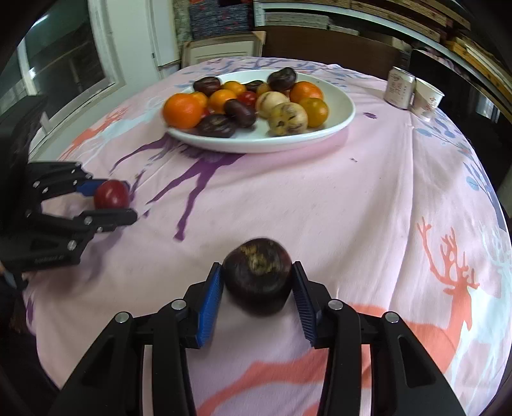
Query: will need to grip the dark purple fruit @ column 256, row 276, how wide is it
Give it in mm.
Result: 39 millimeters.
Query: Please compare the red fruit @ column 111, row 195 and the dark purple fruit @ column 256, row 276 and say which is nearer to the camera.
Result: The dark purple fruit.
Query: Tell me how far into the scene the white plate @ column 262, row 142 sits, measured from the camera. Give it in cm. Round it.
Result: 15 centimeters.
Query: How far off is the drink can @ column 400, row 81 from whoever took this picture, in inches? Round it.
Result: 10 inches.
